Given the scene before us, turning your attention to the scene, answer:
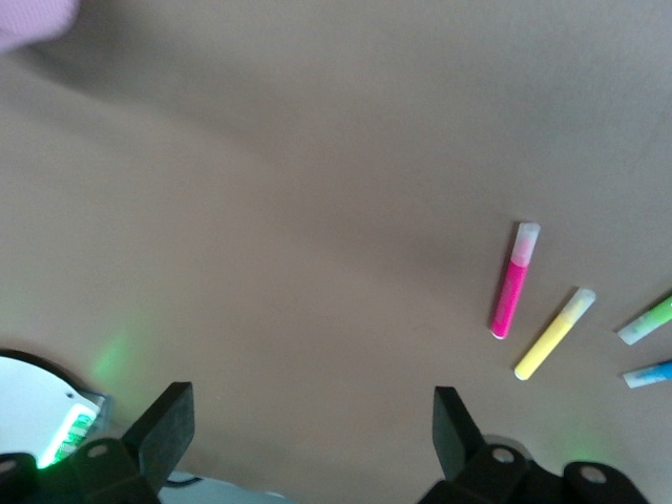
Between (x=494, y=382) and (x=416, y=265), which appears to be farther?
(x=494, y=382)

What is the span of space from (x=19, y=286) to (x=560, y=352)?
1.818ft

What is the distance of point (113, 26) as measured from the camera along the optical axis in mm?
246

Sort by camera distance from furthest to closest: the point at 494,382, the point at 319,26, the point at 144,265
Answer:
1. the point at 494,382
2. the point at 144,265
3. the point at 319,26

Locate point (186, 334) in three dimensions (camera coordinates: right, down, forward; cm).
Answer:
(-16.4, 8.4, 43.5)

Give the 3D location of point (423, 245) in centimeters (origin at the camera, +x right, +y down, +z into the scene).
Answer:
(7.1, -0.9, 34.2)

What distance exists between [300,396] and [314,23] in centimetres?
40.6

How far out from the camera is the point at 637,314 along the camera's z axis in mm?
383

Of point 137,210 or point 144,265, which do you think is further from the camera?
point 144,265

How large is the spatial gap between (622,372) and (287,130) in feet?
1.427

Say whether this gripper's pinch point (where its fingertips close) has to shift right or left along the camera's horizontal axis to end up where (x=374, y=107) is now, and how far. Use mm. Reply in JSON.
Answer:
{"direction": "right", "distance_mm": 34}

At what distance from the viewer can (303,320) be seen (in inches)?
16.16

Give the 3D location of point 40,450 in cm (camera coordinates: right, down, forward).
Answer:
(-33.6, 21.9, 45.5)

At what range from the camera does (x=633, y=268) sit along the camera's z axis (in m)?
0.346

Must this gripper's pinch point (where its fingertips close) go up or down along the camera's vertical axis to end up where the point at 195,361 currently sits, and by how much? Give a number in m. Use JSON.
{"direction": "down", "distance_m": 0.059}

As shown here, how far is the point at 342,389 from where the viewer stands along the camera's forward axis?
0.485 meters

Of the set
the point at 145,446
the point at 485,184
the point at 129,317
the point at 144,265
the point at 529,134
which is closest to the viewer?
the point at 145,446

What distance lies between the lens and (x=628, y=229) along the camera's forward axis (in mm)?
321

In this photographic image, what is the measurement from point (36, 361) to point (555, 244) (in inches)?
22.67

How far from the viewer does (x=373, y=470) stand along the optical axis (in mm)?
626

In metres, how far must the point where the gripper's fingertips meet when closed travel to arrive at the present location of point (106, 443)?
0.078

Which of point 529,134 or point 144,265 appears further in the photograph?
point 144,265

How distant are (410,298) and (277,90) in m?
0.217

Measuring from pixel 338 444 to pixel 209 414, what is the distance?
0.185 meters

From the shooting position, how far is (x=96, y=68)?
0.262 m

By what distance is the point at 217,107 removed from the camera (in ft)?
0.904

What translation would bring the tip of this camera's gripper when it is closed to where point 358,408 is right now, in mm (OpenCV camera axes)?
(35, 130, 349)
